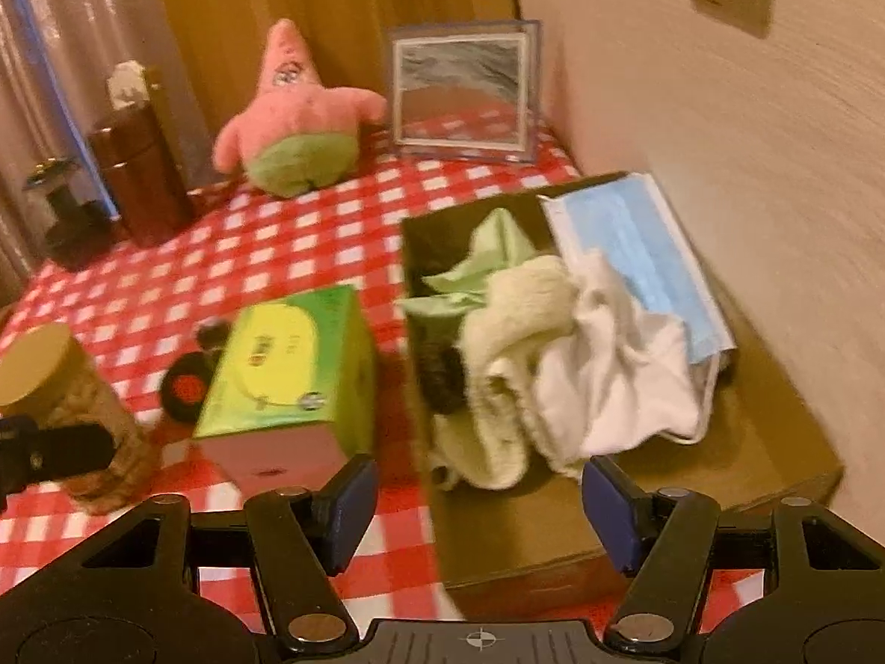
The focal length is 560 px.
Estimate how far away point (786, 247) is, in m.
0.26
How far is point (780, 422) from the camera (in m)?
0.30
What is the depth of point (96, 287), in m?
0.64
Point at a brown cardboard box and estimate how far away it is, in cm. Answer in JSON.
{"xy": [516, 552], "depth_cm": 30.7}
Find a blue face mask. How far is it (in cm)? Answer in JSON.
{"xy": [624, 218], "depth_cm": 41.3}
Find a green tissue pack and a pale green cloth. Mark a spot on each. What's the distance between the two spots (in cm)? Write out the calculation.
Green tissue pack: at (288, 410), depth: about 30.9 cm
Pale green cloth: at (500, 245), depth: about 39.8 cm
Offset across the image: about 16.5 cm
Depth offset = 39.8 - 30.9 = 8.9 cm
Distance = sqrt(offset across the image^2 + depth offset^2) = sqrt(16.5^2 + 8.9^2) = 18.7 cm
